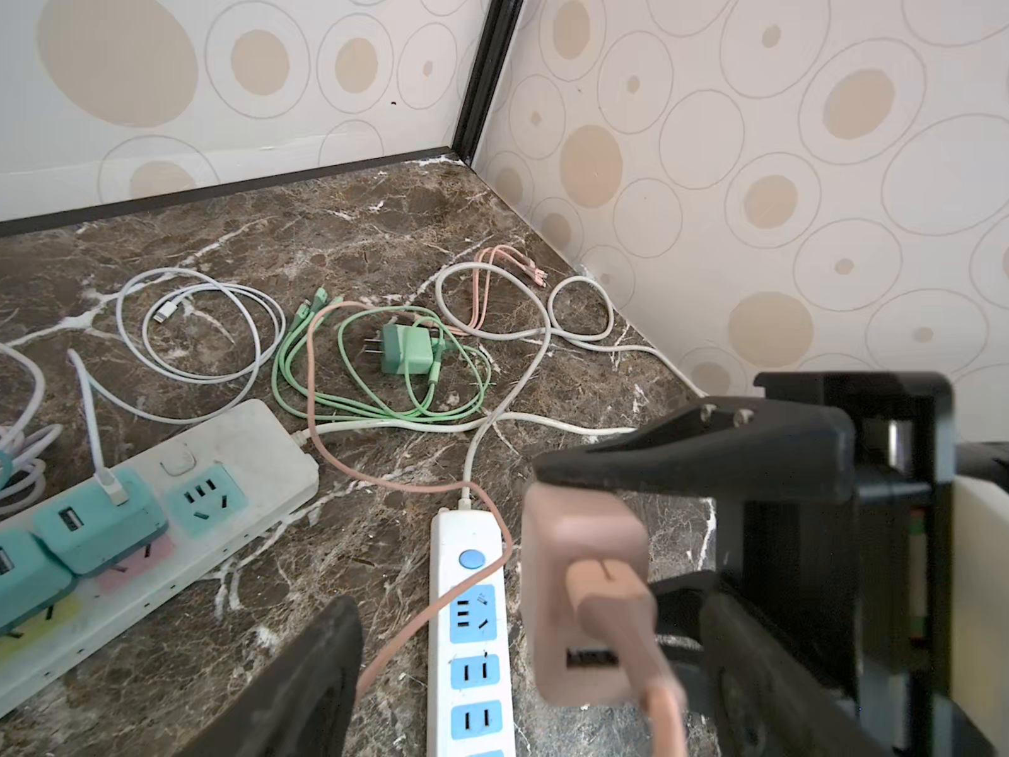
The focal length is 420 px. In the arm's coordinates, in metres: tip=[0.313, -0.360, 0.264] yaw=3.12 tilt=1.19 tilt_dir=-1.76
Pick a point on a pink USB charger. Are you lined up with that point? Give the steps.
Pink USB charger: pixel (561, 544)
Spot straight below the gripper: (371, 711)
Offset right in the picture ≈ 0.004 m
Offset up in the picture ≈ 0.013 m
Picture right, in the arm's axes = (cos(yaw), sin(yaw)) = (cos(3.12), sin(3.12)) = (-1.000, 0.022)
Picture up, in the arm's axes = (-sin(yaw), cos(yaw)) = (-0.022, -1.000)
Move = offset right * picture right + offset up * picture up = 0.004 * (-1.000, 0.022) + 0.013 * (-0.022, -1.000) = (-0.004, -0.013) m
Target = tip + move = (0.313, -0.360) + (-0.004, -0.013) = (0.309, -0.373) m
Length of the move = sqrt((-0.004)^2 + (-0.013)^2) = 0.014 m
Lined up (within 0.02 m)? 0.014 < 0.02, so yes
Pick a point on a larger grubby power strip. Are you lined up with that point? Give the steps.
Larger grubby power strip: pixel (246, 459)
Spot straight below the gripper: (371, 711)
Offset right in the picture ≈ -0.117 m
Offset up in the picture ≈ 0.127 m
Picture right, in the arm's axes = (cos(yaw), sin(yaw)) = (cos(3.12), sin(3.12)) = (-1.000, 0.022)
Picture up, in the arm's axes = (-sin(yaw), cos(yaw)) = (-0.022, -1.000)
Move = offset right * picture right + offset up * picture up = -0.117 * (-1.000, 0.022) + 0.127 * (-0.022, -1.000) = (0.114, -0.130) m
Target = tip + move = (0.313, -0.360) + (0.114, -0.130) = (0.427, -0.490) m
Length of the move = sqrt(0.114^2 + (-0.130)^2) = 0.173 m
Lined up (within 0.02 m)? 0.173 >= 0.02, so no
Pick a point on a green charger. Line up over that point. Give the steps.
Green charger: pixel (407, 351)
Spot straight below the gripper: (371, 711)
Offset right in the picture ≈ -0.029 m (measured parallel to the ground, though from here the point appears right of the landing spot)
Offset up in the picture ≈ 0.251 m
Picture right, in the arm's axes = (cos(yaw), sin(yaw)) = (cos(3.12), sin(3.12)) = (-1.000, 0.022)
Picture up, in the arm's axes = (-sin(yaw), cos(yaw)) = (-0.022, -1.000)
Move = offset right * picture right + offset up * picture up = -0.029 * (-1.000, 0.022) + 0.251 * (-0.022, -1.000) = (0.023, -0.252) m
Target = tip + move = (0.313, -0.360) + (0.023, -0.252) = (0.336, -0.612) m
Length of the move = sqrt(0.023^2 + (-0.252)^2) = 0.253 m
Lined up before the move (within 0.02 m)? 0.253 >= 0.02, so no
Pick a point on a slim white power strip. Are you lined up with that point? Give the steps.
Slim white power strip: pixel (470, 645)
Spot straight below the gripper: (371, 711)
Offset right in the picture ≈ 0.053 m
Offset up in the picture ≈ 0.032 m
Picture right, in the arm's axes = (cos(yaw), sin(yaw)) = (cos(3.12), sin(3.12)) = (-1.000, 0.022)
Picture up, in the arm's axes = (-sin(yaw), cos(yaw)) = (-0.022, -1.000)
Move = offset right * picture right + offset up * picture up = 0.053 * (-1.000, 0.022) + 0.032 * (-0.022, -1.000) = (-0.054, -0.031) m
Target = tip + move = (0.313, -0.360) + (-0.054, -0.031) = (0.259, -0.391) m
Length of the move = sqrt((-0.054)^2 + (-0.031)^2) = 0.062 m
Lined up (within 0.02 m)? 0.062 >= 0.02, so no
